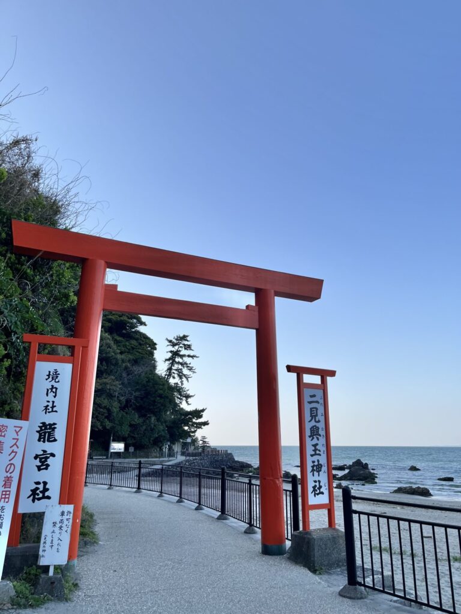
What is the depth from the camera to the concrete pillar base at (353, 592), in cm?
464.8
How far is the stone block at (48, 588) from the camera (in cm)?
425.8
